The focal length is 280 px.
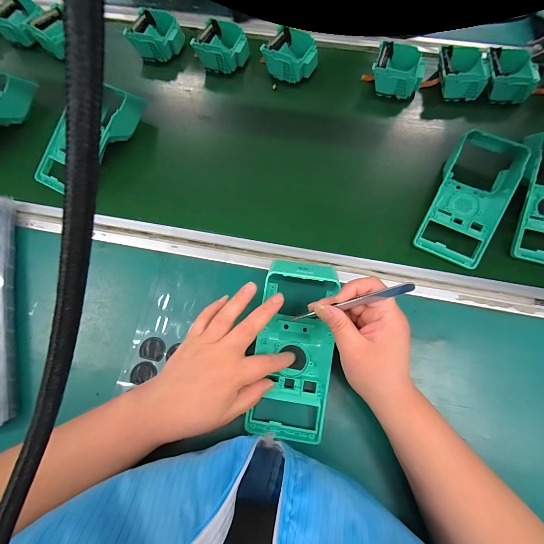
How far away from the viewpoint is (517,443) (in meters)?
0.291

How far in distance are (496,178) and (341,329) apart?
1.115ft

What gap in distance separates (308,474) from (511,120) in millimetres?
592

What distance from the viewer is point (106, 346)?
1.085 ft

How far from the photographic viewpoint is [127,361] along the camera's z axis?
328 mm

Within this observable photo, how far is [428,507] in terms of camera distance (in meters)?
0.244

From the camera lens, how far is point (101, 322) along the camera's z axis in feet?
1.111

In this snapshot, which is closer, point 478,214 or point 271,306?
point 271,306

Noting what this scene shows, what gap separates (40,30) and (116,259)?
45.1 centimetres

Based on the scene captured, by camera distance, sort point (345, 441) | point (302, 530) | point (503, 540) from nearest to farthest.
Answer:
point (302, 530)
point (503, 540)
point (345, 441)

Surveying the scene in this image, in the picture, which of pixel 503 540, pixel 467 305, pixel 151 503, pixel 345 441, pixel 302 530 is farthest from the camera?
pixel 467 305

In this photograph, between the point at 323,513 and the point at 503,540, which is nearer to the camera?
the point at 323,513

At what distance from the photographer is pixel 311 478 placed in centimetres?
19.2

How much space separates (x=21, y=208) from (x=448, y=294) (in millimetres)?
589

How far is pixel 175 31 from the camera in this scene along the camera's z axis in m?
0.483

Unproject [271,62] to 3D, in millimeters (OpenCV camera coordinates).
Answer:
(-1, -341, 456)

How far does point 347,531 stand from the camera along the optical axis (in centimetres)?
17.3

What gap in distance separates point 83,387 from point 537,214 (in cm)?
60.0

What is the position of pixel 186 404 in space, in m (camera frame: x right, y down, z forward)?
(-0.075, 0.116, 0.246)

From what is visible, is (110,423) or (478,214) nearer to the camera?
(110,423)

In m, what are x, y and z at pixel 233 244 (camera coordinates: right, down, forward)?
(-0.052, -0.037, 0.375)

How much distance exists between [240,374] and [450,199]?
34.9cm

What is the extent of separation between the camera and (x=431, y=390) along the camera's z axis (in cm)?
31.0
